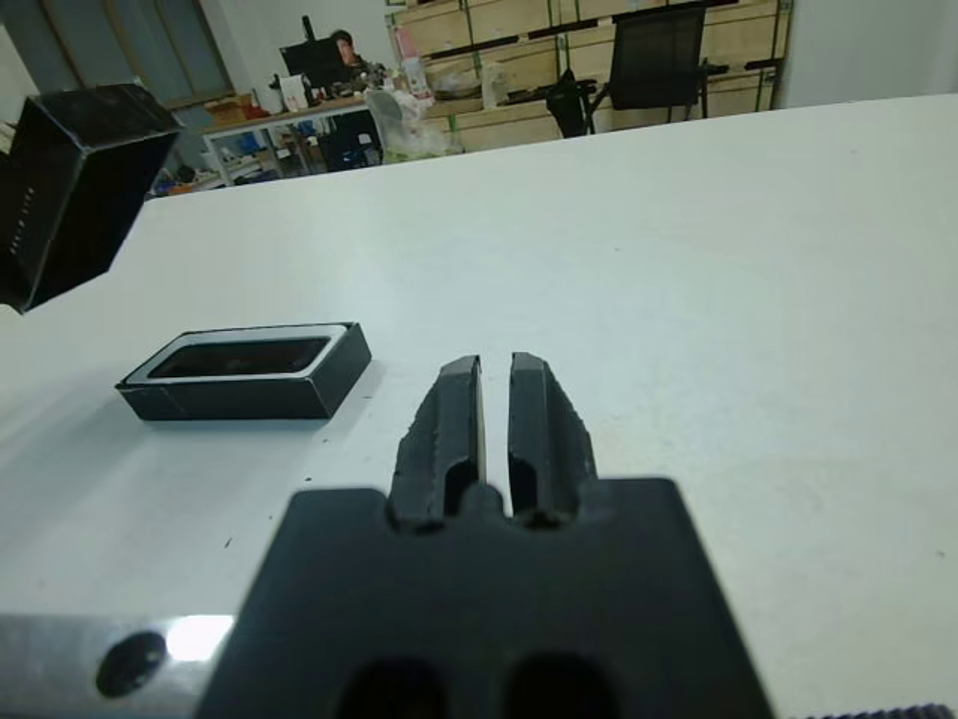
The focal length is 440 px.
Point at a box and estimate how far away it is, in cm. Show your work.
Location: (294, 370)
Edge pixels: (121, 381), (363, 369)
Size in pixels = sqrt((363 - 121)^2 + (381 - 369)^2) = 242 px
True size ≈ 11.7 cm
Distance from the camera = focal length * true size / size in pixels = 440 * 11.7 / 242 = 21.3 cm
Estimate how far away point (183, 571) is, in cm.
15.3
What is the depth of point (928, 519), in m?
0.12
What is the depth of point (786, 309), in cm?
21.5
